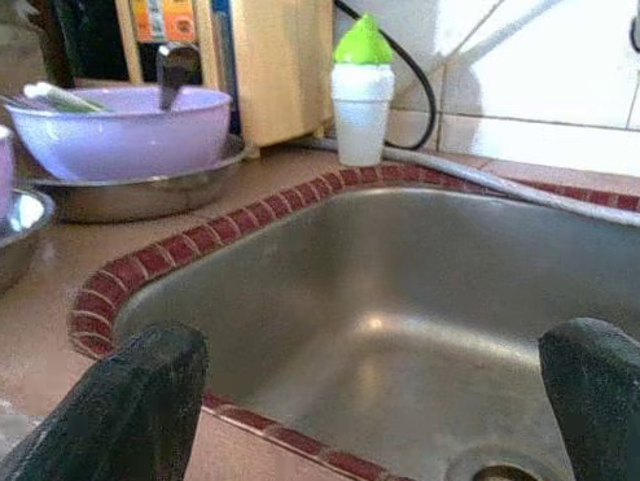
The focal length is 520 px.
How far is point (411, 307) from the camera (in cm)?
48.0
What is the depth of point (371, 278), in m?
0.47
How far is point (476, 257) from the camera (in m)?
0.44
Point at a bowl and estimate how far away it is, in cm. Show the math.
Location: (134, 141)
Endpoints: (22, 138), (227, 128)
Span in the image = sqrt((227 - 22)^2 + (138 - 128)^2) = 205 px
Physical span ≈ 12.8 cm
Distance from the camera = focal length * physical span / span in the image = 520 * 12.8 / 205 = 32.5 cm
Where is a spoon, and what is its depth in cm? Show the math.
Location: (176, 64)
Endpoints: (157, 77), (191, 77)
Span in the image = 191 - 157 = 34 px
Physical span ≈ 1.8 cm
Distance from the camera = focal length * physical span / span in the image = 520 * 1.8 / 34 = 27.5 cm
